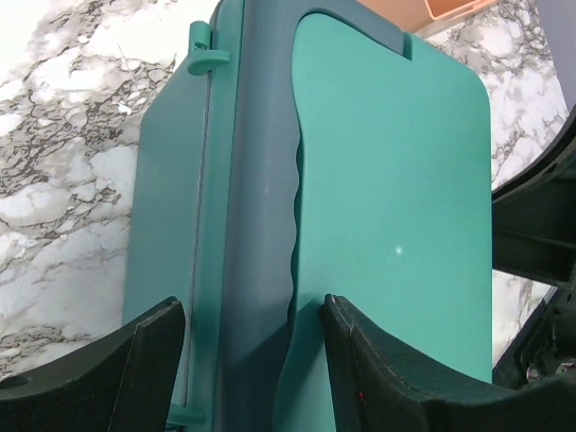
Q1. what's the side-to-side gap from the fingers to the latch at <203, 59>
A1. Left by 1.8 centimeters.

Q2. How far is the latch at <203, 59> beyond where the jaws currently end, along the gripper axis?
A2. Approx. 7.0 centimeters.

